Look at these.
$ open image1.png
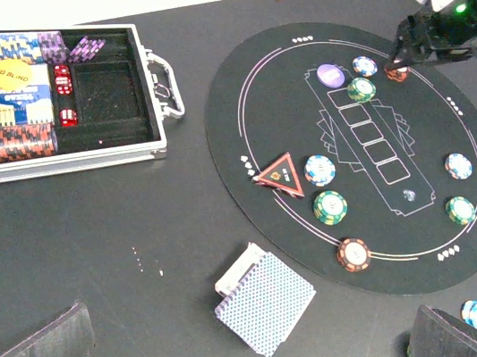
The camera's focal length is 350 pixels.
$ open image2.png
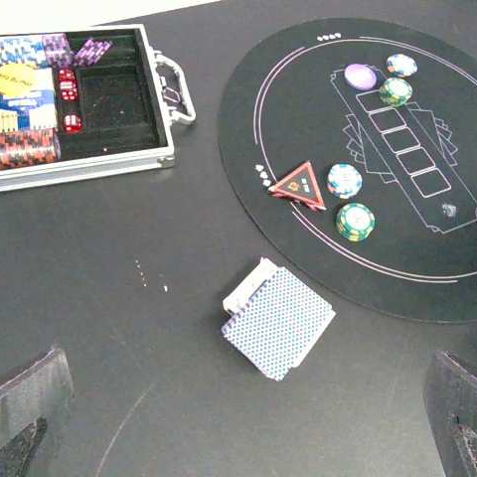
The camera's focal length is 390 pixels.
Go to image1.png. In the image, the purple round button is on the right.
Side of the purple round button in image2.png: right.
